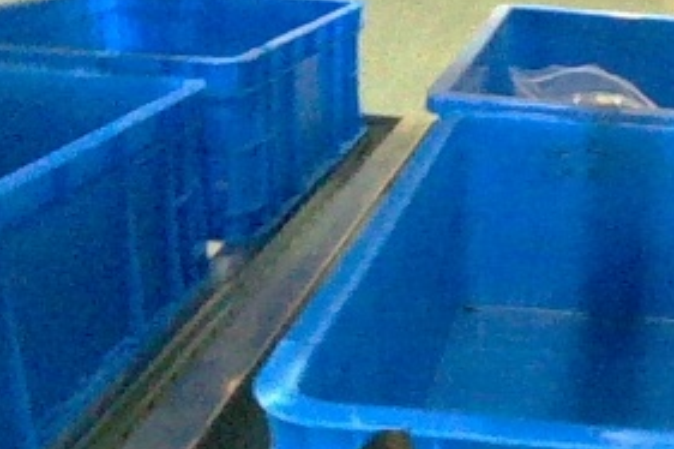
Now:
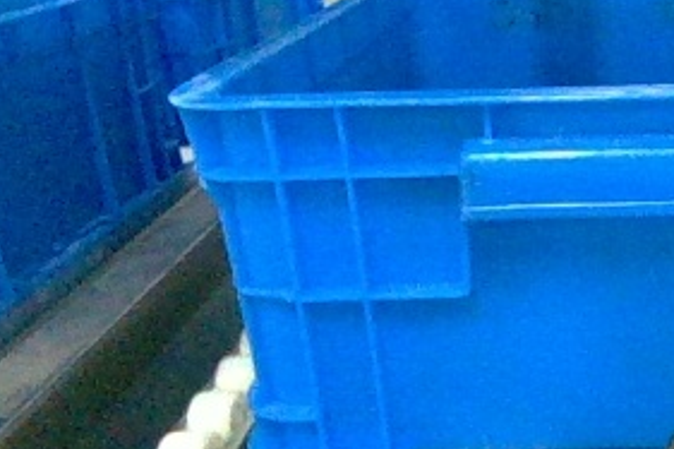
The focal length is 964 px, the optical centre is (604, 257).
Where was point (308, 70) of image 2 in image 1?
[377, 285]
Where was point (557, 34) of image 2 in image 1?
[610, 187]
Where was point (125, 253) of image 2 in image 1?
[155, 404]
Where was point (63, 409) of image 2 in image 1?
out of view
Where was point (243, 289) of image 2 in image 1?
out of view
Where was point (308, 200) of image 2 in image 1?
out of view
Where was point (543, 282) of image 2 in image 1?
out of view
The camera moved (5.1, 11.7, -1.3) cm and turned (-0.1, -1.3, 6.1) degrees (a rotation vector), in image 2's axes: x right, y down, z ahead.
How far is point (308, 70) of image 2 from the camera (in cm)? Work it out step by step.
In image 1: (377, 285)
Lens distortion: small
Corrected for the turn = (377, 285) rotated by (0.1, 1.3, -6.1) degrees = (404, 306)
Disparity in y = 306 − 70 = 236 px
Pixels from centre = 306 − 257 = 49 px
Depth = (focal length × move down − pixels from centre × move ahead) ÷ disparity = (964 × 11.7 − 49 × (-1.3)) ÷ 236 = (11278.8 − (-63.7)) ÷ 236 = 11342.5 ÷ 236 = 48.1 cm
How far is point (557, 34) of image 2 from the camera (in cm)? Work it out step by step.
In image 1: (610, 187)
Lens distortion: small
Corrected for the turn = (610, 187) rotated by (0.1, 1.3, -6.1) degrees = (624, 184)
Disparity in y = 184 − 34 = 150 px
Pixels from centre = 184 − 257 = -73 px
Depth = (focal length × move down − pixels from centre × move ahead) ÷ disparity = (964 × 11.7 − (-73) × (-1.3)) ÷ 150 = (11278.8 − 94.9) ÷ 150 = 11183.9 ÷ 150 = 74.6 cm
